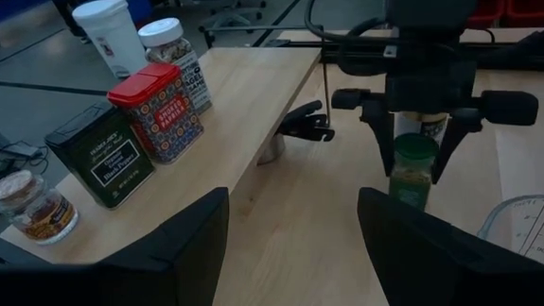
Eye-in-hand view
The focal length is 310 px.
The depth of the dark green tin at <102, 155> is two hundred sixty-four millimetres.
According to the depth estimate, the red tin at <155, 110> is two hundred eighty-six millimetres from the camera.
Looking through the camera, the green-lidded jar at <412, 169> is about three hundred thirty-five millimetres away.
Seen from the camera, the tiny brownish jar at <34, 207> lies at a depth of two hundred forty-eight millimetres.
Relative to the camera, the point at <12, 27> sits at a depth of four thousand three hundred forty-two millimetres.
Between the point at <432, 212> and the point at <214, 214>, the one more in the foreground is the point at <214, 214>.
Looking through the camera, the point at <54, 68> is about three thousand one hundred ninety-two millimetres away.
